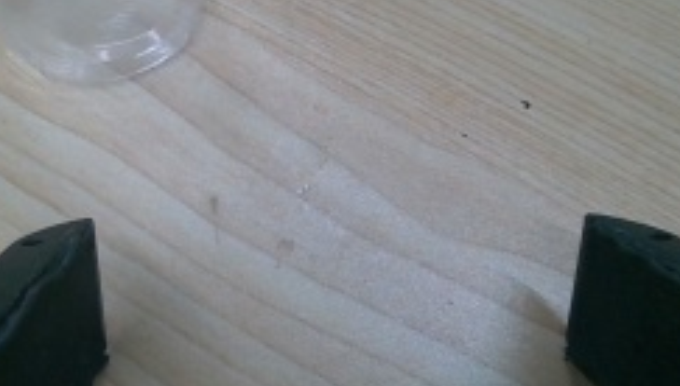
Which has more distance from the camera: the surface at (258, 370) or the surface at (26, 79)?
surface at (26, 79)
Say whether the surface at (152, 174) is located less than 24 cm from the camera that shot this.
Yes
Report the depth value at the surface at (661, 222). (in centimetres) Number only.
11.9
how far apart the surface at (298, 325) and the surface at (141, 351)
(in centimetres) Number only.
2.7
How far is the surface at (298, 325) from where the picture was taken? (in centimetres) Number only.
10.3
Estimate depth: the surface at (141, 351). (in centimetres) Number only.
9.8
